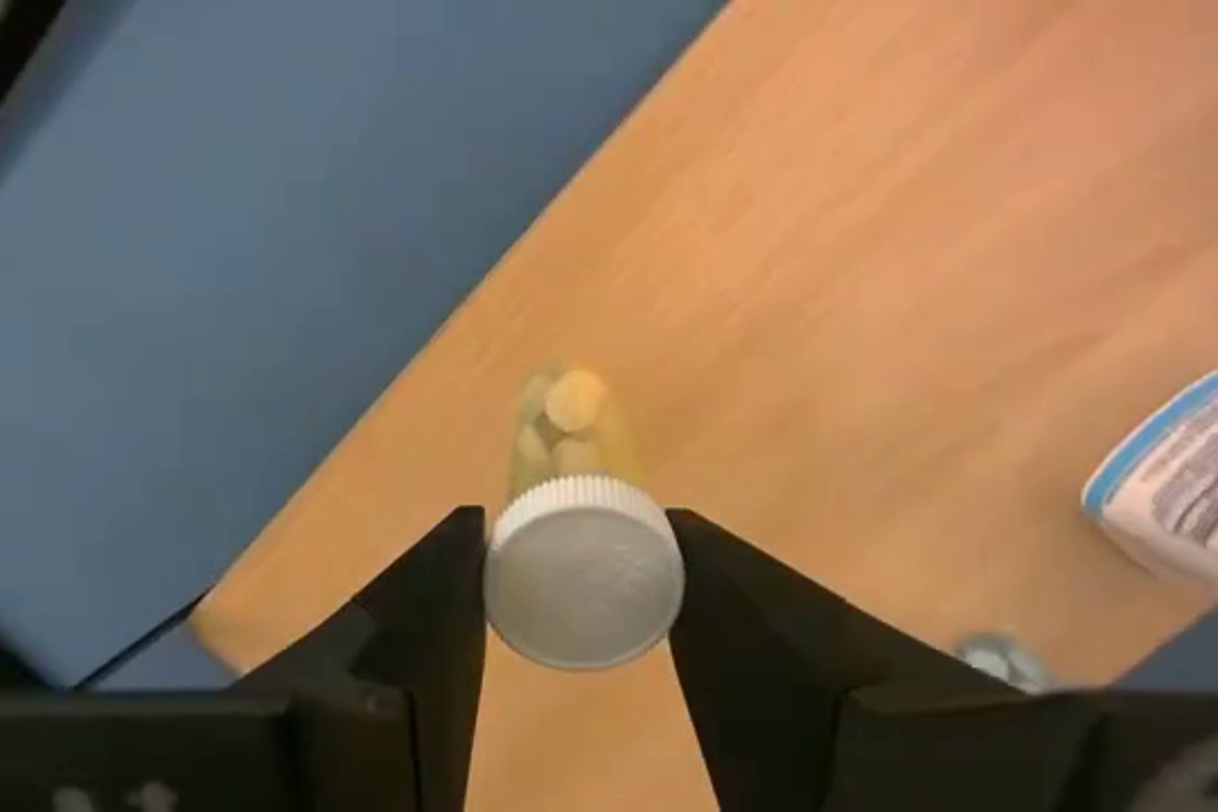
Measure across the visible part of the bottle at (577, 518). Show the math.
Physical size ≈ 2.2 cm
Edges: (497, 518), (666, 518)
Apparent size = 666 − 497 = 169 px
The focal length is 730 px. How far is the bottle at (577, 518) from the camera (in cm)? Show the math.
Distance from the camera = focal length × physical size / apparent size = 730 × 2.2 / 169 = 9.5 cm
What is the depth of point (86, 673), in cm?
28.7
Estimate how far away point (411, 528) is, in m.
0.213
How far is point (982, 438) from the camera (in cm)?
18.8
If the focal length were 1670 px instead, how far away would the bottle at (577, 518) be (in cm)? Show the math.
Distance from the camera = focal length × physical size / apparent size = 1670 × 2.2 / 169 = 21.7 cm
